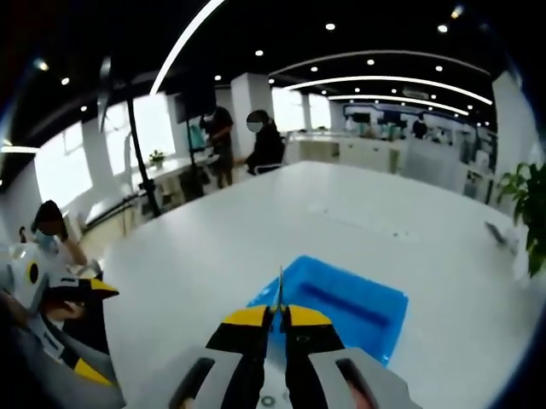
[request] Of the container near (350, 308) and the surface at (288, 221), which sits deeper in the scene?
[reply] It's the surface at (288, 221).
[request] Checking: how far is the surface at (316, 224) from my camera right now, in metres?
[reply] Roughly 0.441 metres from the viewpoint.
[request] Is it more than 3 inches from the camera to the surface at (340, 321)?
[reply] yep
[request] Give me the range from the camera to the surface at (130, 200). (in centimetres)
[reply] Its depth is about 53.2 centimetres.
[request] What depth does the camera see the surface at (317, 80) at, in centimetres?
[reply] About 361.0 centimetres from the camera.
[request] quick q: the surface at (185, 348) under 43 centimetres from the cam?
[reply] yep
